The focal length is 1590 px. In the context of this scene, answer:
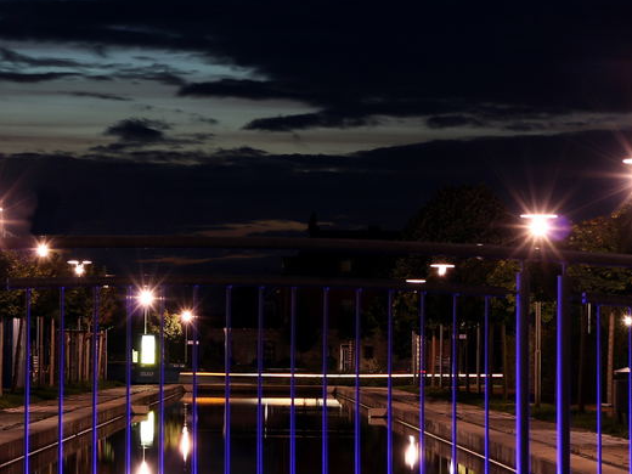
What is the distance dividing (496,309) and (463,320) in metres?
4.17

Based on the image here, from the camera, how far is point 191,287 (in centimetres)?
982

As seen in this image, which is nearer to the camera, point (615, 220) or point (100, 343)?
point (615, 220)

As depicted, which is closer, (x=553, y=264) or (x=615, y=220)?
(x=553, y=264)

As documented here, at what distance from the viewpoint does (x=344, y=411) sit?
39843 mm

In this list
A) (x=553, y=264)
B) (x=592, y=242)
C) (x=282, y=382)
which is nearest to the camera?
(x=553, y=264)

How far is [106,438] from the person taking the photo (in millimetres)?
26912

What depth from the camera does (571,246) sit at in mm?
35362

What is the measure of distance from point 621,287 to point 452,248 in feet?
72.3

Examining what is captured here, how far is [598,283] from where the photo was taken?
103ft

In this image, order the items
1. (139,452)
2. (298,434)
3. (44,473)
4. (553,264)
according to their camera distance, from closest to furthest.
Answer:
(553,264) → (44,473) → (139,452) → (298,434)

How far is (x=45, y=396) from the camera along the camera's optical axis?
4215 cm

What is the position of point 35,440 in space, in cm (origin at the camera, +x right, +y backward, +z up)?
(-417, -2352, -303)

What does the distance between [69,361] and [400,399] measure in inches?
572

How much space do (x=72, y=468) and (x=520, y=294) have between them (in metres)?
11.9

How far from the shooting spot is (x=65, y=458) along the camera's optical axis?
21775mm

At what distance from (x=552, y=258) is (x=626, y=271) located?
21.3 m

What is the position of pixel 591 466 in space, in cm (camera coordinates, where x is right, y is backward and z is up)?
(310, -1796, -258)

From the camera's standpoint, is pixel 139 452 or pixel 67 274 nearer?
pixel 139 452

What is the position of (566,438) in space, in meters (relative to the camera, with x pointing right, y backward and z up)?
(1.42, -9.01, -1.14)

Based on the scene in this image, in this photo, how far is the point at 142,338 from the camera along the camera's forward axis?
194 ft

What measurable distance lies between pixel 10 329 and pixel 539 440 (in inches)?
910

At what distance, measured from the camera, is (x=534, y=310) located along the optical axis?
38.9m
